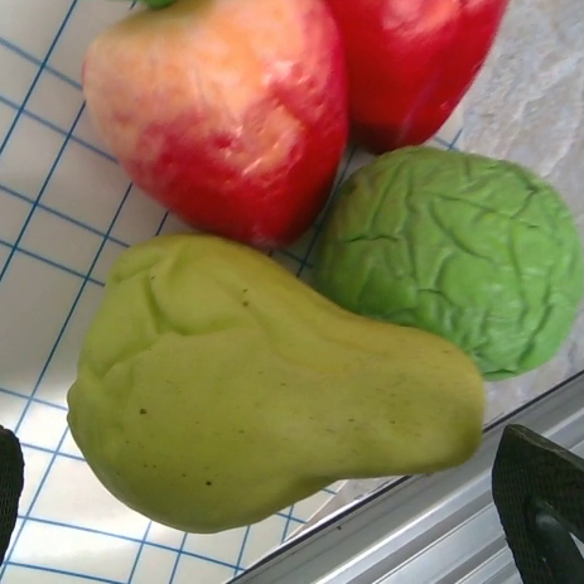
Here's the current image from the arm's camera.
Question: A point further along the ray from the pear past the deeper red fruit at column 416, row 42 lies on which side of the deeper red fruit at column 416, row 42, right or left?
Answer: right

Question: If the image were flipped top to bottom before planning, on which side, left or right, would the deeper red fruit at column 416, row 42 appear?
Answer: right

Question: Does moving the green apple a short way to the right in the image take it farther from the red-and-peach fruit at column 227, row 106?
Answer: yes

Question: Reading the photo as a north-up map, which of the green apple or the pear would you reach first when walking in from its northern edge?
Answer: the green apple

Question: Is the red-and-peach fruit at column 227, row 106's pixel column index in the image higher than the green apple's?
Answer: no

